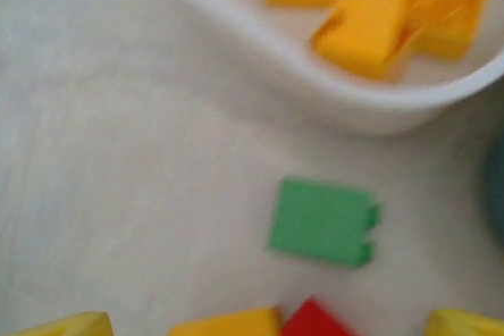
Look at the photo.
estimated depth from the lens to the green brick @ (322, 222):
18 cm
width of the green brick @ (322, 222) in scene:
4 cm
